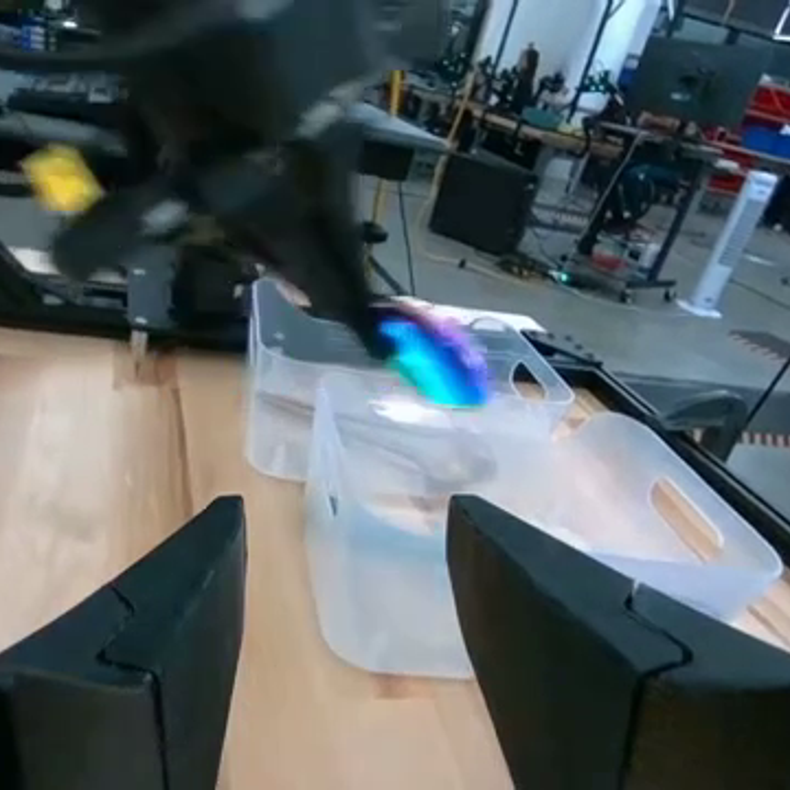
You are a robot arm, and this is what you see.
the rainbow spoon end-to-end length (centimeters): 5.6
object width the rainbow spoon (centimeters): 2.8
